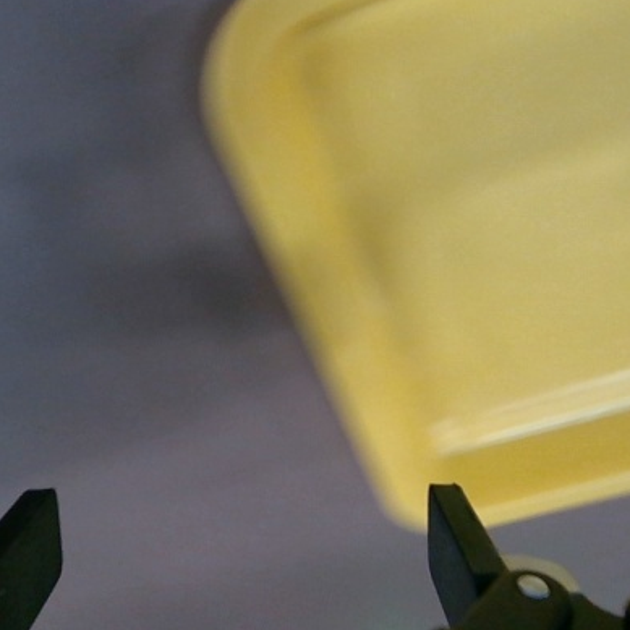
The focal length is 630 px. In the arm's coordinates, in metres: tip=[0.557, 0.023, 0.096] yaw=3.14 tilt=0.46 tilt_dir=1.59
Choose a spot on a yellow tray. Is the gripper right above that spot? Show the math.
Yellow tray: pixel (502, 117)
Spot straight below the gripper: (251, 280)
Error right in the picture ~ 0.089 m
Error up in the picture ~ 0.065 m
Picture right, in the arm's axes = (cos(yaw), sin(yaw)) = (cos(3.14), sin(3.14)) = (-1.000, 0.002)
Picture up, in the arm's axes = (-sin(yaw), cos(yaw)) = (-0.002, -1.000)
Move = error right * picture right + error up * picture up = 0.089 * (-1.000, 0.002) + 0.065 * (-0.002, -1.000) = (-0.089, -0.065) m
Target = tip + move = (0.557, 0.023) + (-0.089, -0.065) = (0.468, -0.042) m
Length of the move = sqrt((-0.089)**2 + (-0.065)**2) = 0.110 m
Lined up (within 0.02 m)? 0.110 >= 0.02, so no
